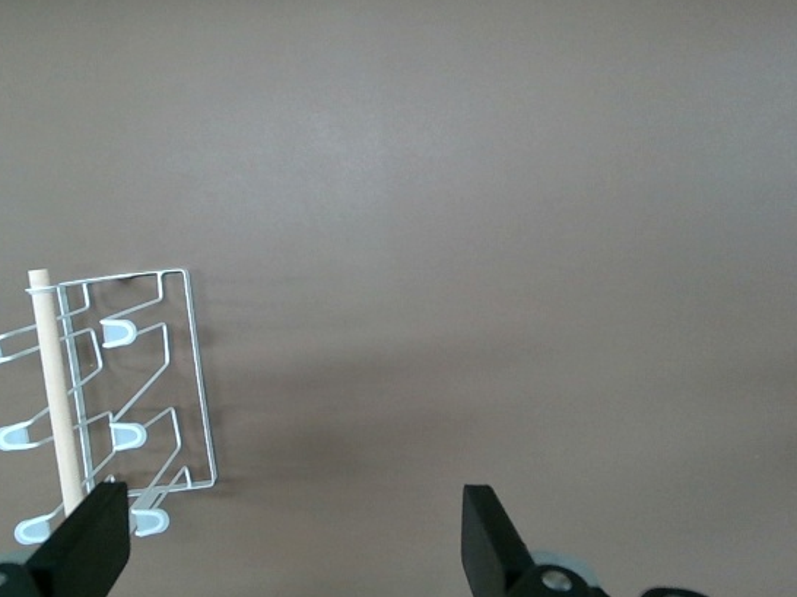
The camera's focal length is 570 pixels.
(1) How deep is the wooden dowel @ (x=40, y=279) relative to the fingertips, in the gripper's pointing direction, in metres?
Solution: Looks like 0.242 m.
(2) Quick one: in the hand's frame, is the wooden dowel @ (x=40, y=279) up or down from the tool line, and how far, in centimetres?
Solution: It's 4.1 cm up.
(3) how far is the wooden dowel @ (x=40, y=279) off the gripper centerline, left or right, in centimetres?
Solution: Close to 20.0 cm to the left.
